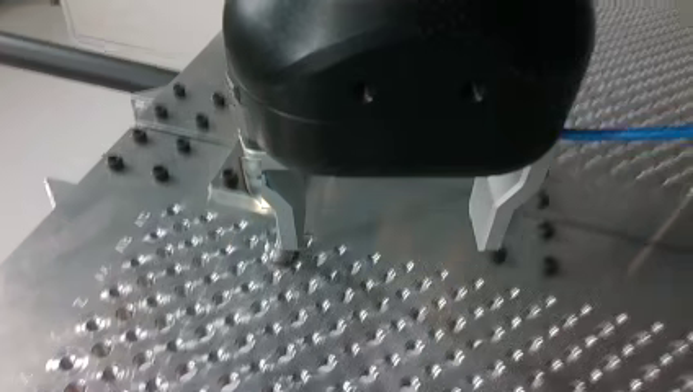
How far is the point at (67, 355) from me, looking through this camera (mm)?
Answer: That's 222mm.
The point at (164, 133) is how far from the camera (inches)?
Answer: The camera is 13.5in from the point at (164, 133).
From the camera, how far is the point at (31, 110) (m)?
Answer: I'd estimate 1.444m.
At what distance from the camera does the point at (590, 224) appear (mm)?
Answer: Looks like 329mm.
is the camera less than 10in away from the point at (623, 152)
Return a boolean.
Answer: false
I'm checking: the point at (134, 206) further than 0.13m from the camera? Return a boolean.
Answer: true
